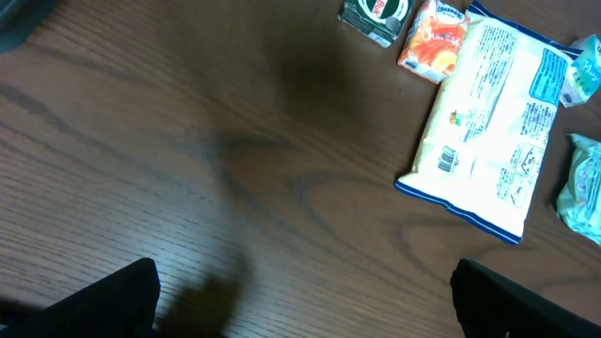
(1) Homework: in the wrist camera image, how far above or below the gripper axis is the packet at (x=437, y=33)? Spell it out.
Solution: Six centimetres up.
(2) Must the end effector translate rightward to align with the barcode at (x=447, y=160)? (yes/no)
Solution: Yes.
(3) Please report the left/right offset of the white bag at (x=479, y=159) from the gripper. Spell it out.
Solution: Seventeen centimetres to the right.
